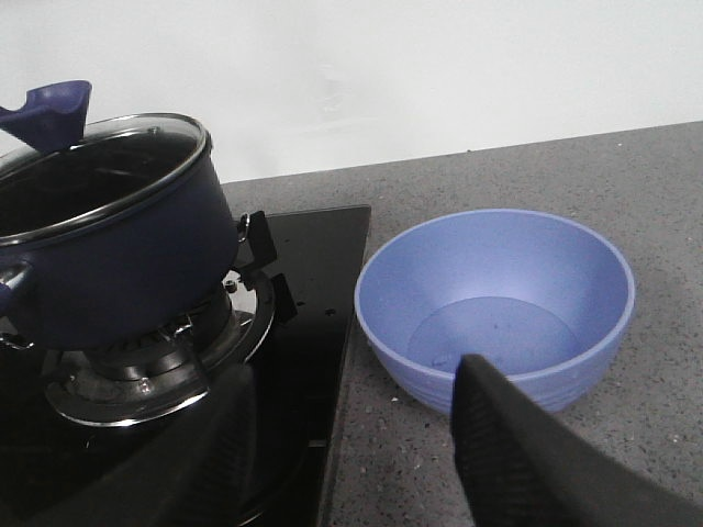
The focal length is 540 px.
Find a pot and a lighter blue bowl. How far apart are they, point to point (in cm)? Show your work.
Pot: at (118, 227), depth: about 29.4 cm
Lighter blue bowl: at (525, 290), depth: about 36.6 cm
Difference across the image: about 24.8 cm
Depth difference = 36.6 - 29.4 = 7.2 cm
Total distance = sqrt(difference across the image^2 + depth difference^2) = sqrt(24.8^2 + 7.2^2) = 25.8 cm
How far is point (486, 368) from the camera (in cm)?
10.6
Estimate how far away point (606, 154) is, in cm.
53.4
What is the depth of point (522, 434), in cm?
8.2
